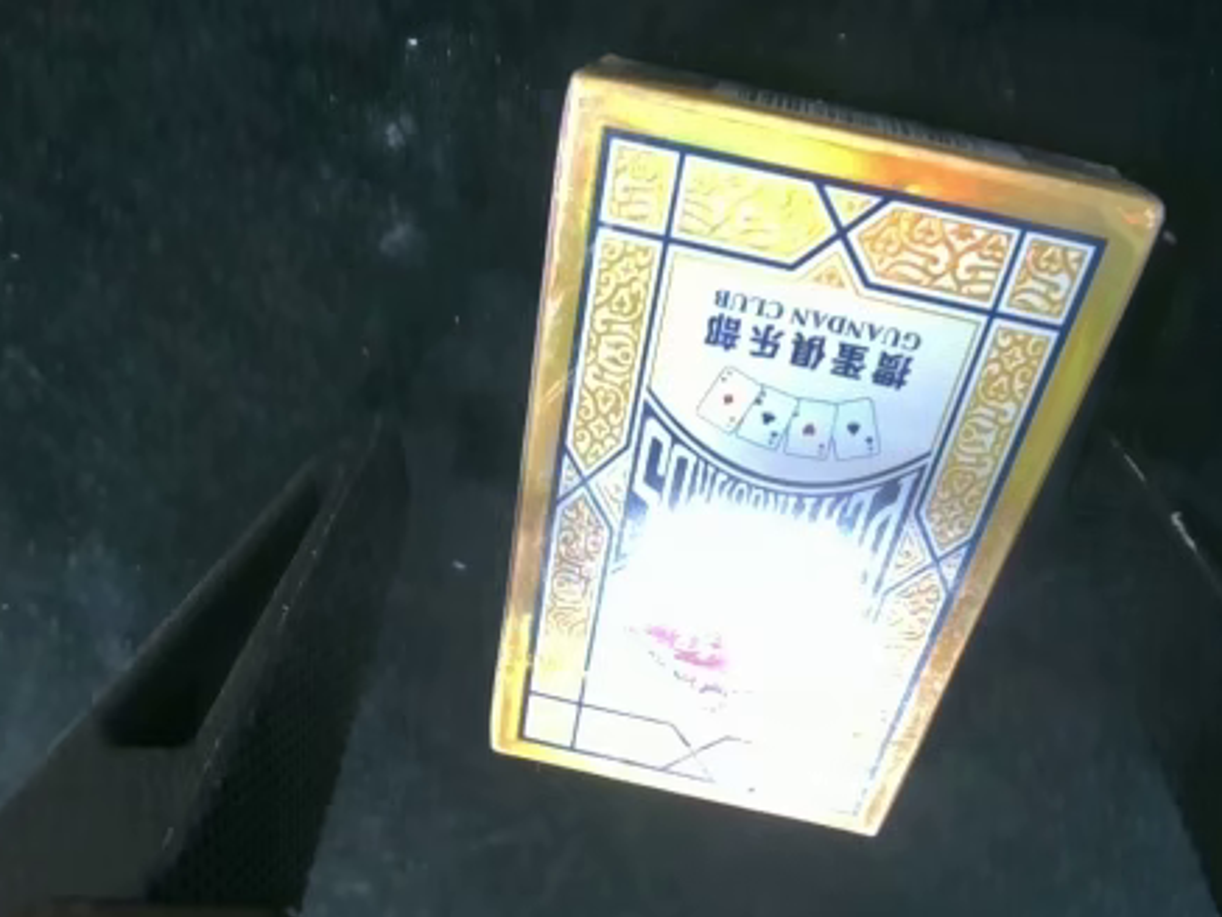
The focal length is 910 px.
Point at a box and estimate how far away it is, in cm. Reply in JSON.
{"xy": [837, 278], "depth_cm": 9.8}
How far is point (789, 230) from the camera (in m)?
0.096
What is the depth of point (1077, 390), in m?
0.103
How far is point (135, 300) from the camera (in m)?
0.121
